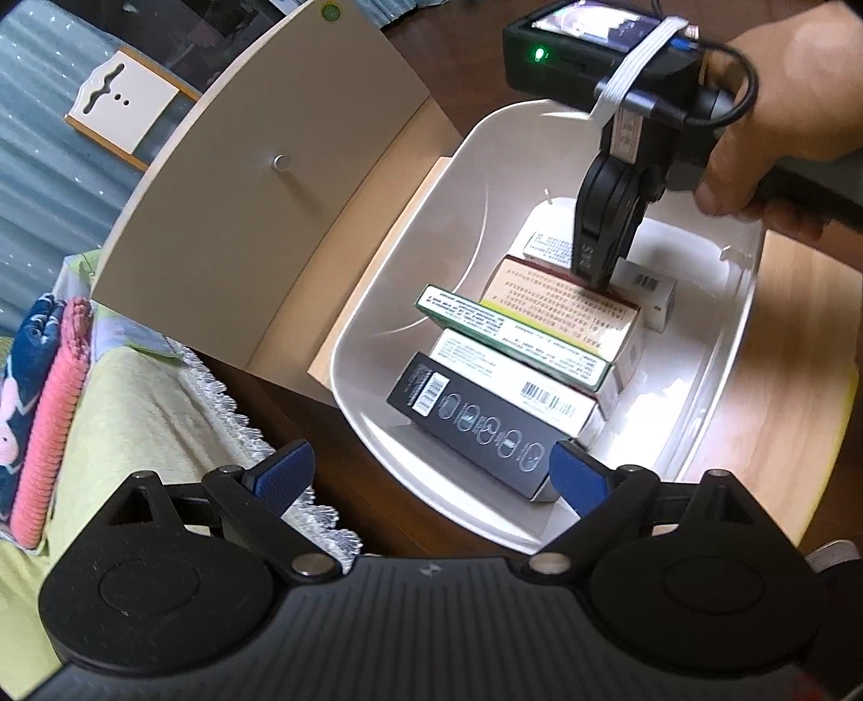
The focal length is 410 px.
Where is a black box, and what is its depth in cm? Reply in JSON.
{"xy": [480, 432], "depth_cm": 22.7}
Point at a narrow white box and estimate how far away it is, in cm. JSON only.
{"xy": [545, 246], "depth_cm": 26.2}
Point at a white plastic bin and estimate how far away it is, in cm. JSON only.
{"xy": [351, 389], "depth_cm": 25.9}
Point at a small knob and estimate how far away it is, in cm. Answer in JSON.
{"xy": [281, 163], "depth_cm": 33.5}
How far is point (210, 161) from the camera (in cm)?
29.1
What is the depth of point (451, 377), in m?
0.25
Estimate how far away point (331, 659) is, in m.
0.04
